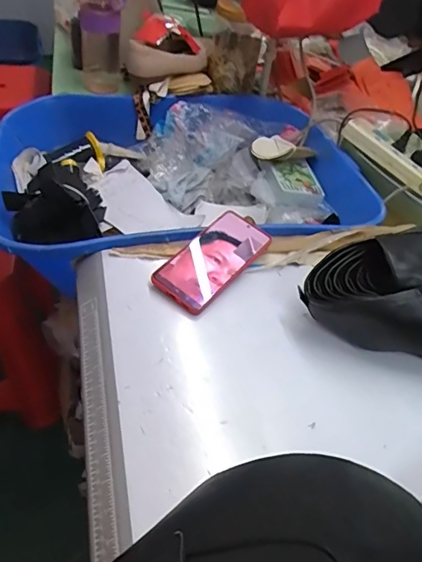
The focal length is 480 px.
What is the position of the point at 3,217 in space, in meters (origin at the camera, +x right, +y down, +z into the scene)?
(-0.308, -0.094, 0.702)

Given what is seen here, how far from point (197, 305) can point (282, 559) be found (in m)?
0.359

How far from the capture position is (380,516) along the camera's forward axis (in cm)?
24.1

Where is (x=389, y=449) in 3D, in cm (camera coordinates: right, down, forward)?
(18.1, 17.1, 49.0)

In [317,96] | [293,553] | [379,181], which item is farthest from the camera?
[317,96]

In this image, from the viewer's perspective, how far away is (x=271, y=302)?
0.614 metres

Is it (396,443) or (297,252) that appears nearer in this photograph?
(396,443)

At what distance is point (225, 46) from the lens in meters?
1.014

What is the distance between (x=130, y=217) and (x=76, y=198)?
0.195 metres

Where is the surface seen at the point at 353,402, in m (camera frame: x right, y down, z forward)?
(0.154, 0.133, 0.527)

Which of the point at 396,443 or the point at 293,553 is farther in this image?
the point at 396,443

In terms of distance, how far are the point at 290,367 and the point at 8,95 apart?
1.448 m

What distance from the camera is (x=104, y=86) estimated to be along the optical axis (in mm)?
1050

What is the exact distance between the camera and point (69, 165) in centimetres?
90.9

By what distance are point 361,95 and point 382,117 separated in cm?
11.8

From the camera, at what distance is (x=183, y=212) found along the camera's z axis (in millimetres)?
915

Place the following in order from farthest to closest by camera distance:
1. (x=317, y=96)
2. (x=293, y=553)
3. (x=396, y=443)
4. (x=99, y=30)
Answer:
(x=317, y=96) > (x=99, y=30) > (x=396, y=443) > (x=293, y=553)

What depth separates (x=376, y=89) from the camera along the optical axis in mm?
1077

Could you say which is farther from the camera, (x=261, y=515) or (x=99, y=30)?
(x=99, y=30)

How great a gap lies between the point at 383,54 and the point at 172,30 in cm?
68.8

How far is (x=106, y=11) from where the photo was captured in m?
0.908

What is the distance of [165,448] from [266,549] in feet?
0.744

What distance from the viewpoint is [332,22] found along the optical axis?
2.913 ft
